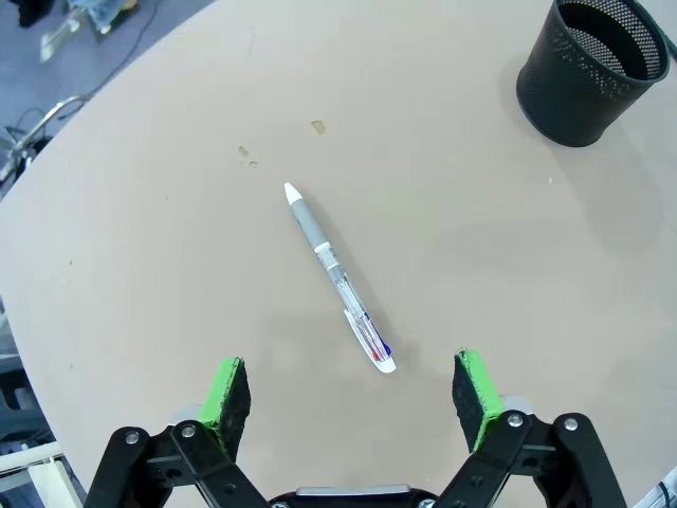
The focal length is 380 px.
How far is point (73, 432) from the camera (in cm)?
26.8
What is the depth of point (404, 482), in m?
0.229
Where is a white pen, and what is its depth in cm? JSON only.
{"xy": [340, 279], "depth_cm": 24.2}
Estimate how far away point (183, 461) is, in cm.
8.8
